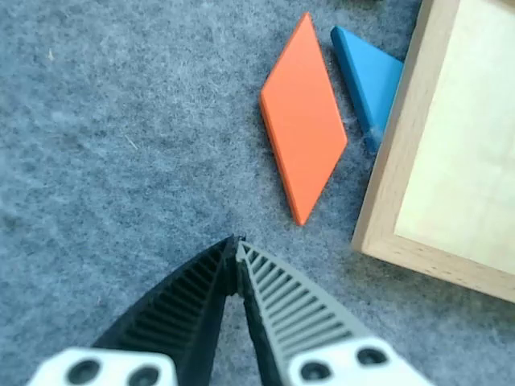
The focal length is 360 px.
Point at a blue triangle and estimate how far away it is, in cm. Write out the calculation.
Location: (368, 75)
Edges: (348, 92), (400, 75)
Size in the image = √((400 − 348)² + (92 − 75)²) = 55 px
True size ≈ 2.0 cm
Distance from the camera = focal length × true size / size in the image = 360 × 2.0 / 55 = 13.1 cm
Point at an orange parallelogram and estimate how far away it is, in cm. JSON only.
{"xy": [303, 125], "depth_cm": 12.6}
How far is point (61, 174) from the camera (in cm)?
12.5
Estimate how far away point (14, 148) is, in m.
0.124
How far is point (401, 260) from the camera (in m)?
0.121
